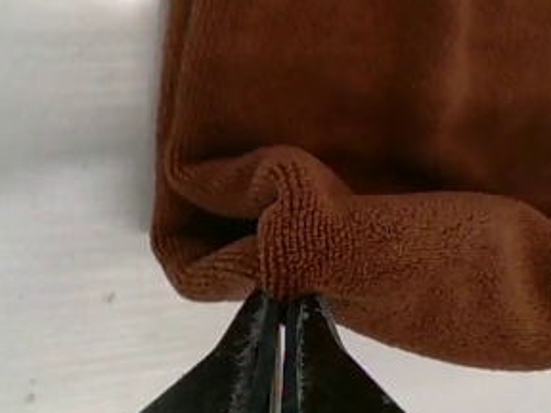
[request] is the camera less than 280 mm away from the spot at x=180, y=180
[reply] Yes
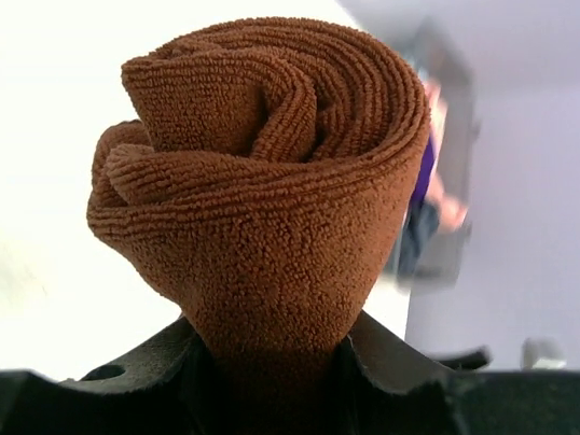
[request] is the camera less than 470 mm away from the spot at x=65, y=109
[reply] Yes
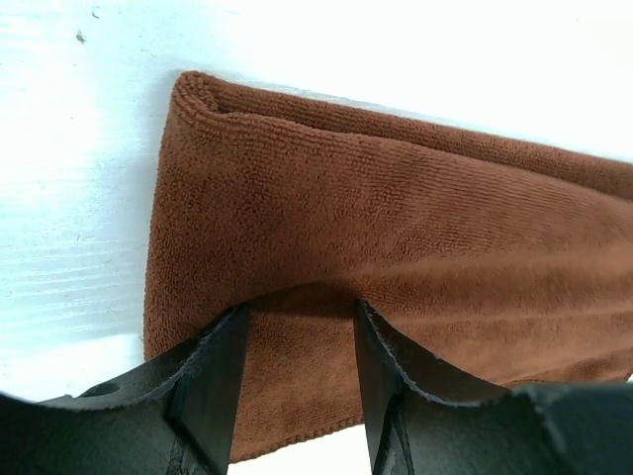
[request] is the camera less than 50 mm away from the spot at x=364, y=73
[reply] No
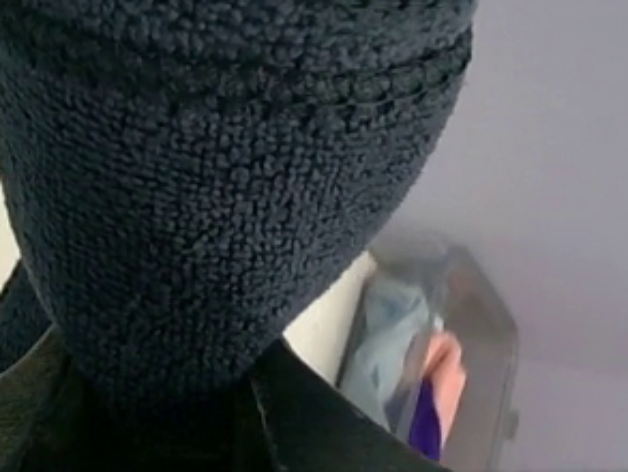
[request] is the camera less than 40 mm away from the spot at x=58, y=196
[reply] No
